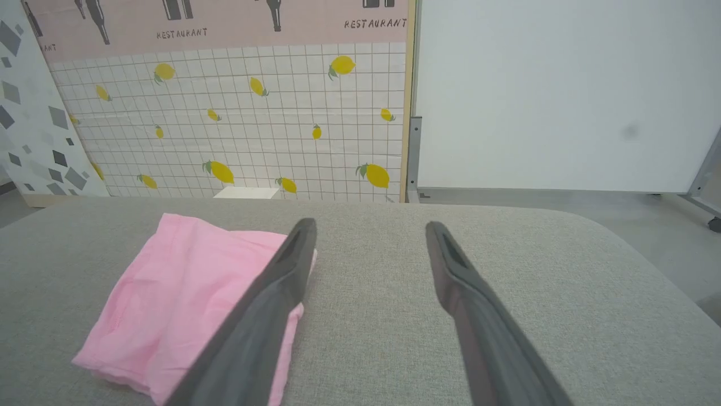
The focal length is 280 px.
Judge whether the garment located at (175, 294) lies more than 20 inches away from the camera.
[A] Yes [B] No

B

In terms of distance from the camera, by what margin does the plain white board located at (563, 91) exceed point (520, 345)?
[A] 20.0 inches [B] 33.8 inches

B

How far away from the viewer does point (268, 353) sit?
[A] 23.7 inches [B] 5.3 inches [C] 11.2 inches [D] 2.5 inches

D

